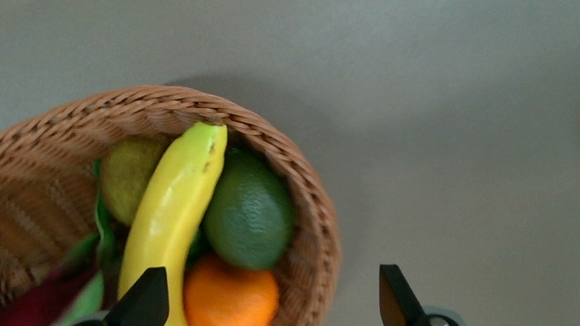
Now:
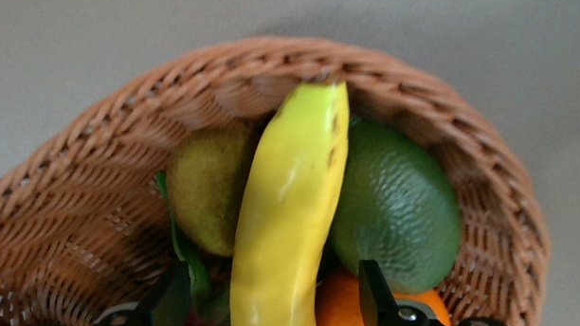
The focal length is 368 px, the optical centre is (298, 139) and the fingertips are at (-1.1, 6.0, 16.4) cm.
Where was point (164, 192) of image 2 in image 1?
[96, 174]
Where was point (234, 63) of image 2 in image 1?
[162, 99]
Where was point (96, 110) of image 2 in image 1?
[64, 108]
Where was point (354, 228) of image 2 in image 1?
[218, 216]
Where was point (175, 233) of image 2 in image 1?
[97, 204]
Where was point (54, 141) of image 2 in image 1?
[29, 122]
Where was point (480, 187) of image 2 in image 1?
[306, 208]
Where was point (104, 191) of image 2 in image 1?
[50, 165]
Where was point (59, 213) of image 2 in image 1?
[10, 174]
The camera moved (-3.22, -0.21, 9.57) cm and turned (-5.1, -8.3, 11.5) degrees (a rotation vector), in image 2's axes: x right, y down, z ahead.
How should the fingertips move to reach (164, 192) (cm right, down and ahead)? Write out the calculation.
In image 1: (96, 174)
Lens distortion: small
Corrected for the turn = (96, 174) rotated by (5.1, 8.3, -11.5) degrees = (169, 172)
Disparity in y = 172 - 192 = -20 px
Pixels from centre = 172 - 139 = 33 px
Depth = (focal length × move down - pixels from centre × move ahead) / disparity = (368 × (-0.21) - 33 × 9.57) / (-20) = (-77.28 - 315.81) / (-20) = -393.09 / (-20) = 19.7 cm
Right of the camera = (x - centre x) × depth / focal length = (164 - 298) × 19.7 / 368 = -7.2 cm
Down from the camera = (y - centre y) × depth / focal length = (192 - 139) × 19.7 / 368 = 2.8 cm
From the fingertips = (right, down, depth) - fingertips = (-7.2, 2.8, 19.7) - (-1.1, 6.0, 16.4) = (-6.1, -3.2, 3.3) cm
If I closed now, would that point be between the fingertips? no
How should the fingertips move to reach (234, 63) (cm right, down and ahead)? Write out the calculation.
In image 1: (162, 99)
Lens distortion: small
Corrected for the turn = (162, 99) rotated by (5.1, 8.3, -11.5) degrees = (210, 90)
Disparity in y = 90 - 63 = 27 px
Pixels from centre = 90 - 139 = -49 px
Depth = (focal length × move down - pixels from centre × move ahead) / disparity = (368 × (-0.21) - (-49) × 9.57) / 27 = (-77.28 - (-468.93)) / 27 = 391.65 / 27 = 14.5 cm
Right of the camera = (x - centre x) × depth / focal length = (234 - 298) × 14.5 / 368 = -2.5 cm
Down from the camera = (y - centre y) × depth / focal length = (63 - 139) × 14.5 / 368 = -3.0 cm
From the fingertips = (right, down, depth) - fingertips = (-2.5, -3.0, 14.5) - (-1.1, 6.0, 16.4) = (-1.4, -9.0, -1.9) cm
If I closed now, would that point be between the fingertips? no
